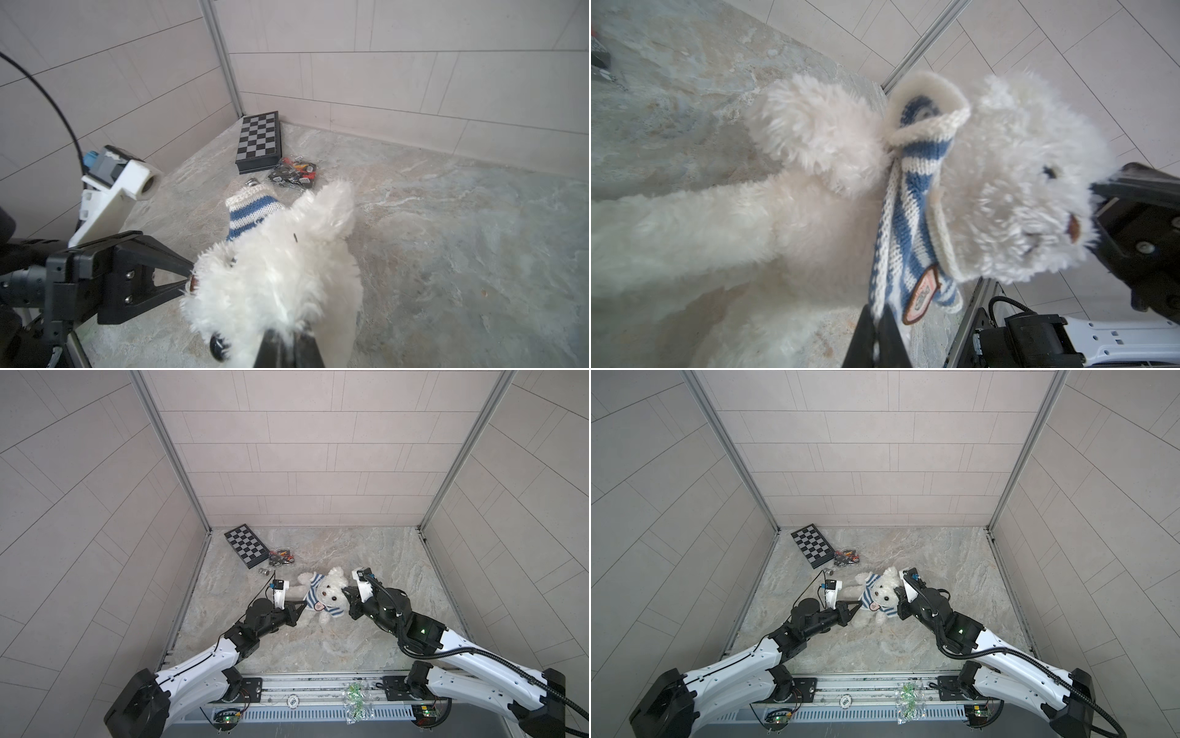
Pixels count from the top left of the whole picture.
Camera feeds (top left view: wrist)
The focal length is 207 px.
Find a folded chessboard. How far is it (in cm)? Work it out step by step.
Pixel: (259, 140)
Edges: (238, 144), (280, 141)
Apparent span = sqrt((280 - 238)**2 + (144 - 141)**2) = 42 px
Real span ~ 13.0 cm
Depth = focal length * real span / apparent span = 207 * 13.0 / 42 = 64.1 cm
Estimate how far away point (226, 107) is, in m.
0.826
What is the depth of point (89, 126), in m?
0.530
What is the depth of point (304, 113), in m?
0.702
